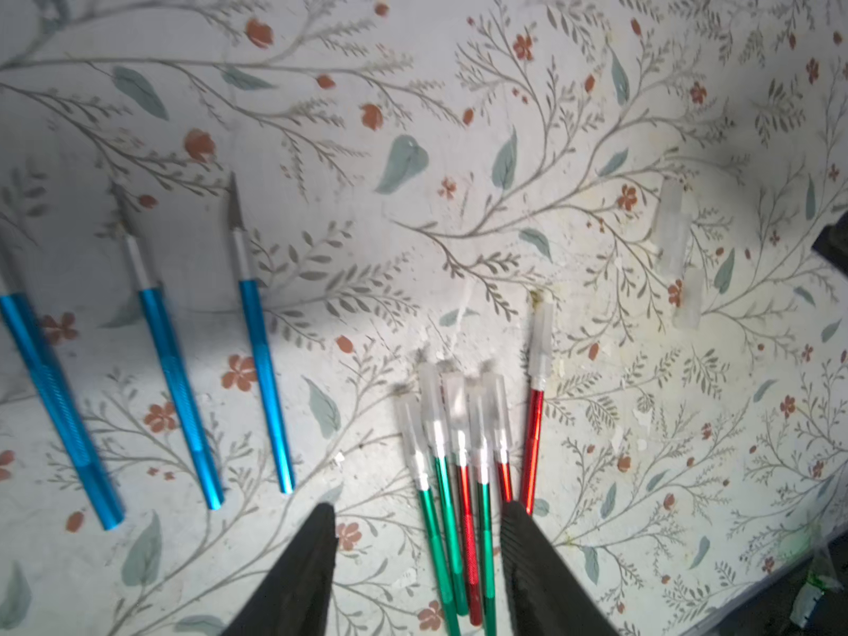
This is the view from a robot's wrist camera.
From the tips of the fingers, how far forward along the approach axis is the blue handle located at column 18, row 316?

5.5 cm

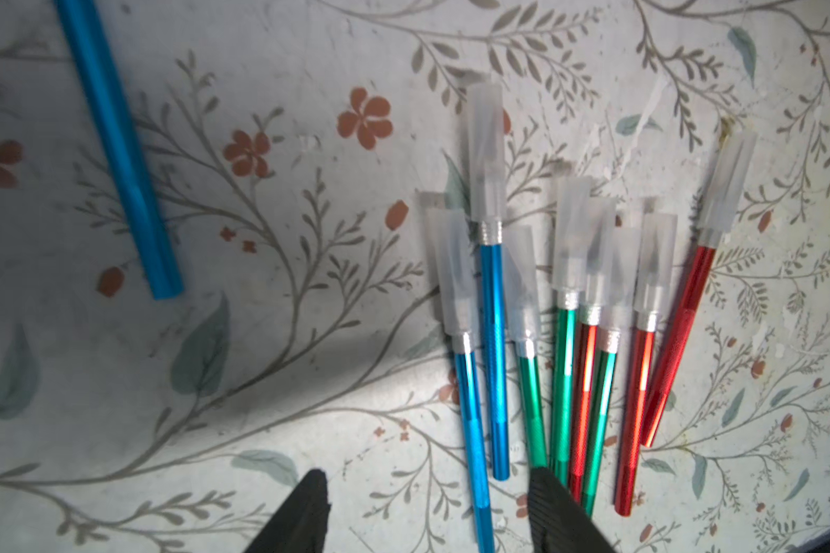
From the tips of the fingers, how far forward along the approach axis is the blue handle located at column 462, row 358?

4.2 cm

